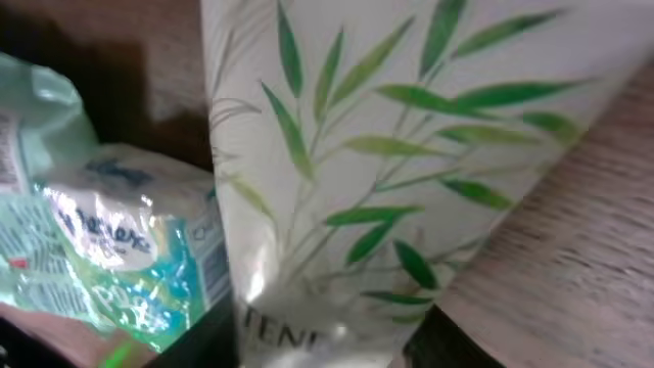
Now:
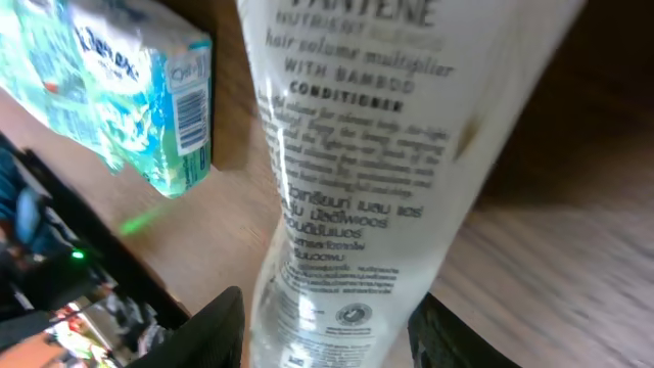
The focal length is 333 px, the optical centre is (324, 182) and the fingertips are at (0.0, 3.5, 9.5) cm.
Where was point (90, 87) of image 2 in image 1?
[80, 267]
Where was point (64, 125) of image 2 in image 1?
[38, 300]
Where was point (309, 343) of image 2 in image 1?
out of view
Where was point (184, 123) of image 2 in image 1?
[211, 282]
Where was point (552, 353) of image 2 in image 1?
out of view
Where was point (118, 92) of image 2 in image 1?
[122, 269]
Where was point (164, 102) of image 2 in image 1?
[187, 271]
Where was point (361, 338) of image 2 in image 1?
out of view
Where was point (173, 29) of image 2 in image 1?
[183, 181]
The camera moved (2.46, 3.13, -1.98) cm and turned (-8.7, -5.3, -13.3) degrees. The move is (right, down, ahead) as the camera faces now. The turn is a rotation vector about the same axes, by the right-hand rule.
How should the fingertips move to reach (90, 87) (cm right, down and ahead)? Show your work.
Same point in image 1: (80, 267)
Lens distortion: small
Without the rotation = (80, 267) rotated by (8.7, 5.3, 13.3) degrees = (121, 162)
Shift in y = 162 − 87 = 75 px
Pixels from centre = 162 − 182 = -20 px
Depth = (focal length × move down − pixels from centre × move ahead) ÷ shift = (333 × 3.13 − (-20) × (-1.98)) ÷ 75 = (1042.29 − 39.6) ÷ 75 = 1002.69 ÷ 75 = 13.4 cm
Right of the camera ≈ -9.6 cm
Down from the camera ≈ -3.9 cm
From the fingertips = (right, down, depth) − fingertips = (-9.6, -3.9, 13.4) − (0.0, 3.5, 9.5) = (-9.6, -7.4, 3.9) cm
Between the fingers? no
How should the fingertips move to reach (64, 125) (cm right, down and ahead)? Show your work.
Same point in image 1: (38, 300)
Lens distortion: small
Without the rotation = (38, 300) rotated by (8.7, 5.3, 13.3) degrees = (82, 182)
Shift in y = 182 − 125 = 57 px
Pixels from centre = 182 − 182 = 0 px
Depth = (focal length × move down − pixels from centre × move ahead) ÷ shift = (333 × 3.13 − 0 × (-1.98)) ÷ 57 = (1042.29 − 0) ÷ 57 = 1042.29 ÷ 57 = 18.3 cm
Right of the camera ≈ -14.5 cm
Down from the camera ≈ -3.2 cm
From the fingertips = (right, down, depth) − fingertips = (-14.5, -3.2, 18.3) − (0.0, 3.5, 9.5) = (-14.5, -6.7, 8.8) cm
Between the fingers? no
